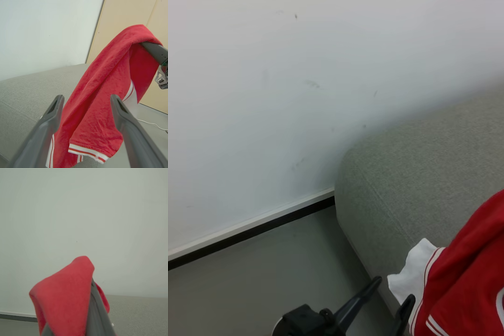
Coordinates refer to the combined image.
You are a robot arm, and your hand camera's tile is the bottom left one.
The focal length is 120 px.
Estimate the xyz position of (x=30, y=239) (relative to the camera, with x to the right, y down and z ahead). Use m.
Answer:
(-0.323, -0.074, 0.677)

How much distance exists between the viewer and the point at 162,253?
0.659 m

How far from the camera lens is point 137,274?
0.686 meters

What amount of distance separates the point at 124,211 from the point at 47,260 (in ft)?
1.728

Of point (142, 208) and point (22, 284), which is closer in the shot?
point (142, 208)

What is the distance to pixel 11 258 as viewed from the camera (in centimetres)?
70.0

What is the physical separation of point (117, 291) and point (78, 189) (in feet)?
2.088

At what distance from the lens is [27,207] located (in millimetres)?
649

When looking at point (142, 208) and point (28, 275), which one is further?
point (28, 275)

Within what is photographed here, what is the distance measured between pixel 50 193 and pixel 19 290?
2.107ft

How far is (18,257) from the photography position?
27.50 inches

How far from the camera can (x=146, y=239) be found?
2.133ft

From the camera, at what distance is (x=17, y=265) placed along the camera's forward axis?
706 millimetres

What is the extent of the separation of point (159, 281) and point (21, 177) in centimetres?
99.9

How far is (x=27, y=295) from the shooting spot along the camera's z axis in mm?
738

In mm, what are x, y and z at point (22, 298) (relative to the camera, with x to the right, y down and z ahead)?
(-433, 322, 745)

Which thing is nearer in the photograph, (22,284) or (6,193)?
(6,193)

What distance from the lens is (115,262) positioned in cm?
67.9

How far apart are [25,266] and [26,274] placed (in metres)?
0.057

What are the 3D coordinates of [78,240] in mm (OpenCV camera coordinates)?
(-37, -66, 667)

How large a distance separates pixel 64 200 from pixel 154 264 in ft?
2.075
